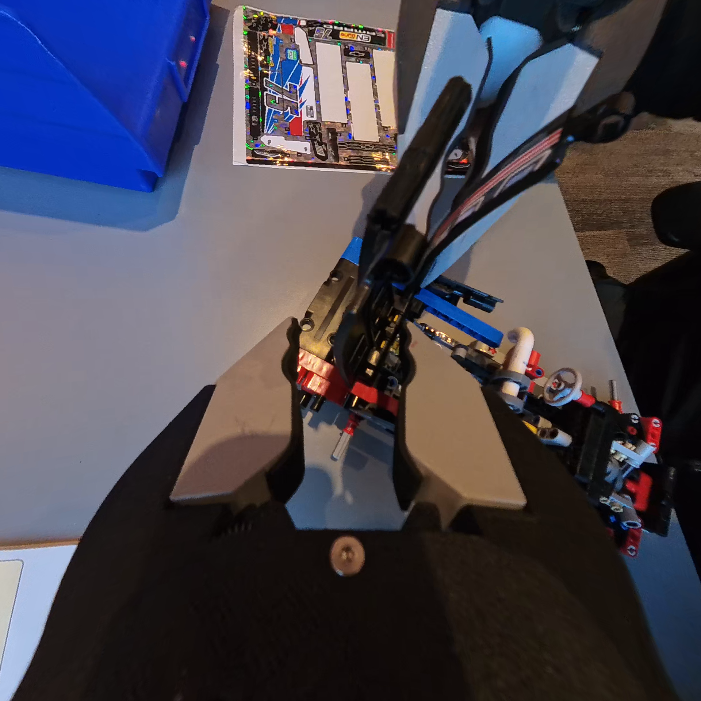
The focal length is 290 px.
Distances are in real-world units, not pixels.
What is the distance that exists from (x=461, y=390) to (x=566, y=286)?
0.720ft

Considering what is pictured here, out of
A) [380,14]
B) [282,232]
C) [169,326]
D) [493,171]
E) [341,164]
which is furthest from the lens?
[380,14]

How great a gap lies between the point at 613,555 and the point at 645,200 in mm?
1857

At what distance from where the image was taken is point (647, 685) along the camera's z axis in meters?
0.041

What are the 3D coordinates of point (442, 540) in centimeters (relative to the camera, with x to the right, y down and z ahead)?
(1.6, 3.3, 5.2)

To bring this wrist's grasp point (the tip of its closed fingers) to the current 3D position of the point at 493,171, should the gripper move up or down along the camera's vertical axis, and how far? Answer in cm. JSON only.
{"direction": "up", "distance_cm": 4.9}

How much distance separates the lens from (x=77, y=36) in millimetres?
219

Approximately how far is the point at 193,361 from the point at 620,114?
21.0 cm

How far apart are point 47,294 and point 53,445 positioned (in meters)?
0.090

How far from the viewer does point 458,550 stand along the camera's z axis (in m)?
0.051

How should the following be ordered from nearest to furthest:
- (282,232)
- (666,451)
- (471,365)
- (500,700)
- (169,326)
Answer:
(500,700)
(471,365)
(169,326)
(282,232)
(666,451)

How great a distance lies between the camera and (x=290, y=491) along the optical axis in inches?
3.00

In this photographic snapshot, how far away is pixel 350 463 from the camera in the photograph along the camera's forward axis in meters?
0.185

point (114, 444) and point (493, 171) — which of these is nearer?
point (493, 171)

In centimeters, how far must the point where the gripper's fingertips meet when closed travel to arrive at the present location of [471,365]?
7.3

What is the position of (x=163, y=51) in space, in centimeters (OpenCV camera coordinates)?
(-10.8, -17.2, 16.9)

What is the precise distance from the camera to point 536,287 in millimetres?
238

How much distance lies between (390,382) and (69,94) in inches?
7.75

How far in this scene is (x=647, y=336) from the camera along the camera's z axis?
0.321m

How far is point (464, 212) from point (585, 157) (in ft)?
5.562

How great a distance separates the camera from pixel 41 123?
0.150 m

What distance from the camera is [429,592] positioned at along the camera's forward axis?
0.046 metres

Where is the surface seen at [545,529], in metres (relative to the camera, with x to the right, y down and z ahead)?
(0.038, 0.035, 0.057)

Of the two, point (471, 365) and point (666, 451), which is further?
point (666, 451)

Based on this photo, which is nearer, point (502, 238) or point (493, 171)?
point (493, 171)

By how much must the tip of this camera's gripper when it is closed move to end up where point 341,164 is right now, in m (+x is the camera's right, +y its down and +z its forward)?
(-0.007, -0.133, 0.082)

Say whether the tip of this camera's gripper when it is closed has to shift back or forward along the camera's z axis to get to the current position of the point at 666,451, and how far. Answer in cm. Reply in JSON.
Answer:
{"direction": "forward", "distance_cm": 10.2}
